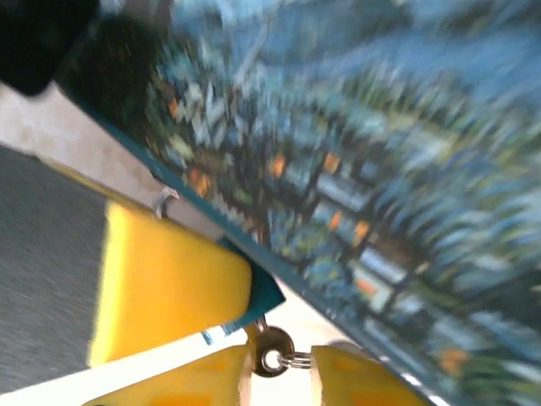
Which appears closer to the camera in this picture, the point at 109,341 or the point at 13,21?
the point at 109,341

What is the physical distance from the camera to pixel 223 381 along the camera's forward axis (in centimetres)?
7.2

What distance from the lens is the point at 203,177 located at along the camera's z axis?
0.081 metres

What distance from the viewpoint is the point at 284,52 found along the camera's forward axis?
8.0 centimetres

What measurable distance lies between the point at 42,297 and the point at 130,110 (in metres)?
0.050

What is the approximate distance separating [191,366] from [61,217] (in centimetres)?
4.2

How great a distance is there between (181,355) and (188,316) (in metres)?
0.099

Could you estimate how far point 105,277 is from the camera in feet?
0.271

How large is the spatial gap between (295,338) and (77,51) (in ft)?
0.427

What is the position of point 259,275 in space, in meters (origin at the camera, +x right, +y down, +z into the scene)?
(-0.003, 0.020, 0.105)

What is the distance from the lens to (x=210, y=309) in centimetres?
9.6

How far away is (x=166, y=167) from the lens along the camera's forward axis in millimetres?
89

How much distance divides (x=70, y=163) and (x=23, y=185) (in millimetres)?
183

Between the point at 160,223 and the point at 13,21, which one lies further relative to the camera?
the point at 13,21

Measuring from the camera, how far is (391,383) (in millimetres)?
70

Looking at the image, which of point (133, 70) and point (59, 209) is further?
point (133, 70)

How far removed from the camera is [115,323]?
0.082 metres

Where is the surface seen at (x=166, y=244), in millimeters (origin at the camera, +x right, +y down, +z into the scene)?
(-24, 10, 89)

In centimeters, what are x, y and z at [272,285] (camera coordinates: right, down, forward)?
(0.1, 2.2, 10.5)

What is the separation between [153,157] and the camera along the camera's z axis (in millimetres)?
93

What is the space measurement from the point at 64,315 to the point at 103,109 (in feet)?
0.193
